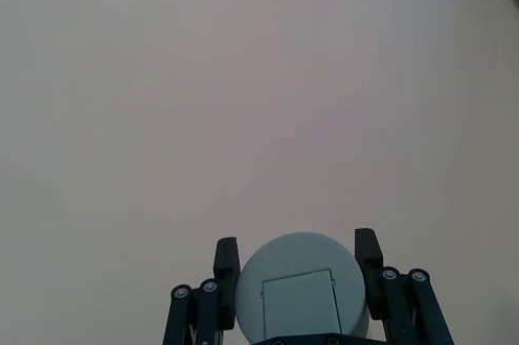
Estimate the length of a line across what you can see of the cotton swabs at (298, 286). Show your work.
True span ≈ 5.2 cm
Edges: (236, 290), (363, 282)
Span in pixels = √((363 - 236)² + (290 - 282)²) = 127 px
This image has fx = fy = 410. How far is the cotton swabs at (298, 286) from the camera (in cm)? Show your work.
Depth = focal length · true span / span in pixels = 410 · 5.2 / 127 = 16.8 cm
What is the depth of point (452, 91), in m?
0.618
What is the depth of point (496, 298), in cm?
54.0
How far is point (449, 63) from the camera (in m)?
0.631
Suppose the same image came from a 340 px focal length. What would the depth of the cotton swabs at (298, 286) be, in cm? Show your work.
Depth = focal length · true span / span in pixels = 340 · 5.2 / 127 = 13.9 cm
